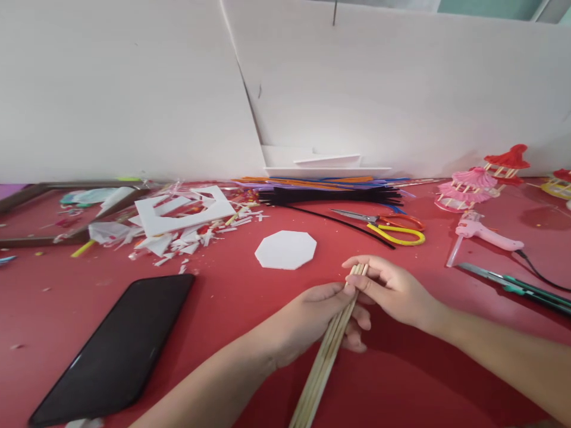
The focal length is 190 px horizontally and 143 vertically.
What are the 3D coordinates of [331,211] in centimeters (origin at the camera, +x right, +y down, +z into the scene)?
(10.0, -0.6, 39.9)

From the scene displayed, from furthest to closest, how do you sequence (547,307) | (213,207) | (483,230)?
(213,207) > (483,230) > (547,307)

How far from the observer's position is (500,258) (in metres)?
0.245

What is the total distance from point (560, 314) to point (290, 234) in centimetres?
42.7

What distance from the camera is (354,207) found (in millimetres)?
405

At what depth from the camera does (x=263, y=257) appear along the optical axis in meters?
0.333

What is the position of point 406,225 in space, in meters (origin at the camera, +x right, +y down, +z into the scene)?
(0.244, 0.031, 0.336)

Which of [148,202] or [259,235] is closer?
[259,235]

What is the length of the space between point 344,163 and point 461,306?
392 mm

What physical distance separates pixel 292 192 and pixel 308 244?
0.178m

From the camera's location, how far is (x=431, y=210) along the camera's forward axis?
36.9 centimetres

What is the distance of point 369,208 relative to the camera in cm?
40.1

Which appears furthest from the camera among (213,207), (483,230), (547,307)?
(213,207)

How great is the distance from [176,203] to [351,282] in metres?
0.414

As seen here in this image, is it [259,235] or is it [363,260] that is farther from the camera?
[259,235]

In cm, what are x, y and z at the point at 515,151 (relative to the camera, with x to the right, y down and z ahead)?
(52.4, -19.5, 30.6)

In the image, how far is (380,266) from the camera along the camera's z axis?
21.5 cm

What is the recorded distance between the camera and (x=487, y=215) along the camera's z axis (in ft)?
1.137

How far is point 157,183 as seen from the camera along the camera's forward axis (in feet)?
1.918

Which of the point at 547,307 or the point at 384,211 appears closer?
the point at 547,307

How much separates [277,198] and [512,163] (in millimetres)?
564

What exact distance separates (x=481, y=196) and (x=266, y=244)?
1.495 feet

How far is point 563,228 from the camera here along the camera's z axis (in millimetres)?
266
